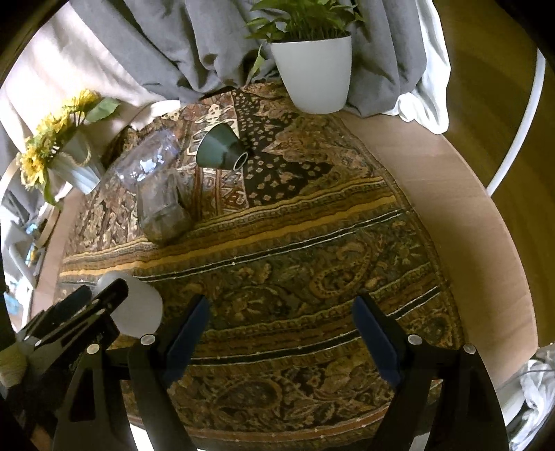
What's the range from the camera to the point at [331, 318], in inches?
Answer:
6.9 in
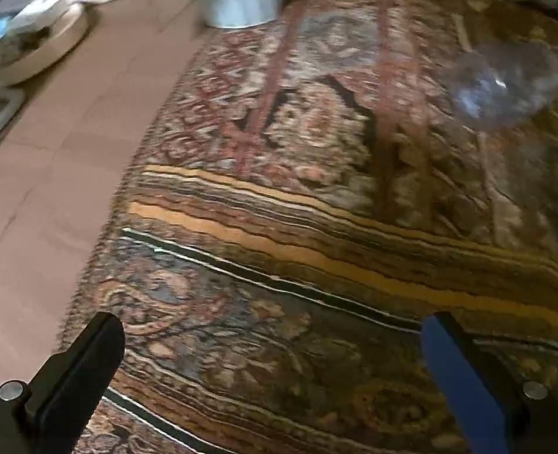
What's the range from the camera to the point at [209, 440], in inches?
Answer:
6.7 in
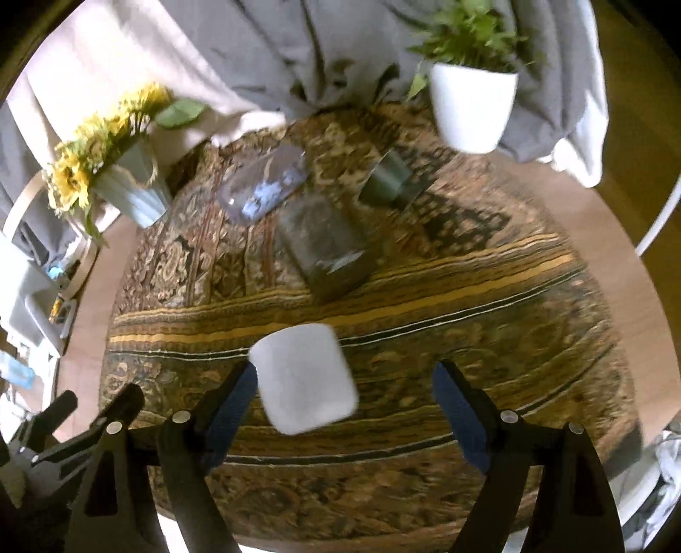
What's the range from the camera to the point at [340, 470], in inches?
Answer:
6.7 in
